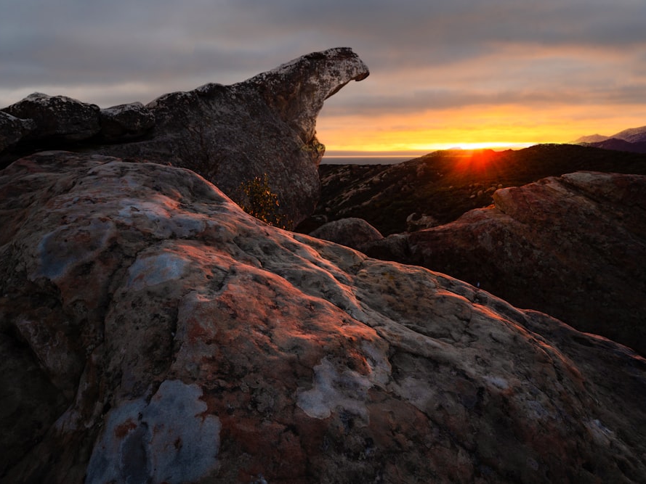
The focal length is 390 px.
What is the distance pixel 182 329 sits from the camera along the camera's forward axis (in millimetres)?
3380

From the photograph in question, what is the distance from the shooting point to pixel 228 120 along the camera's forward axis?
16.2 m

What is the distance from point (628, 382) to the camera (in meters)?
6.01

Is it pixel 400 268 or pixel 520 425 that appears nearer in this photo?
pixel 520 425

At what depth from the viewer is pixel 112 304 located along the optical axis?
3.72 meters

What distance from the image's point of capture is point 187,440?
2670 mm

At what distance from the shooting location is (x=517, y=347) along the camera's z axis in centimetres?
492

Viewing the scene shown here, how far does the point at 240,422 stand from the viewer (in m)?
2.86

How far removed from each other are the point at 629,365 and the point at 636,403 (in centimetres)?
99

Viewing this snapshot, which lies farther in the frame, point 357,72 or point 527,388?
point 357,72

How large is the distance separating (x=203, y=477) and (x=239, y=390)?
0.66 metres

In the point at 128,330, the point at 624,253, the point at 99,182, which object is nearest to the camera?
the point at 128,330

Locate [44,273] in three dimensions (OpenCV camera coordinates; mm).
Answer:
(-2864, 328, 3933)

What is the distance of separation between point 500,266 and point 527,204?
2475 millimetres

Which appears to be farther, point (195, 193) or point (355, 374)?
point (195, 193)

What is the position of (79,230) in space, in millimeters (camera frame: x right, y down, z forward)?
(-2720, -130, 4281)

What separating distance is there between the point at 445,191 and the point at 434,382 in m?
36.1

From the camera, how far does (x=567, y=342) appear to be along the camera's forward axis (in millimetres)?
6543

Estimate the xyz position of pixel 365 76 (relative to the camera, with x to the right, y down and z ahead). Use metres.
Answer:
(2.08, -8.07, 18.98)

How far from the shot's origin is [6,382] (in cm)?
343

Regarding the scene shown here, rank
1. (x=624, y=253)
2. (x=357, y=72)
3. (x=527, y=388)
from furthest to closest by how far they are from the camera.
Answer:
(x=357, y=72) > (x=624, y=253) > (x=527, y=388)

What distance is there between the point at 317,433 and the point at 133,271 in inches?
97.6

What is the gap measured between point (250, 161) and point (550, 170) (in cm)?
3311
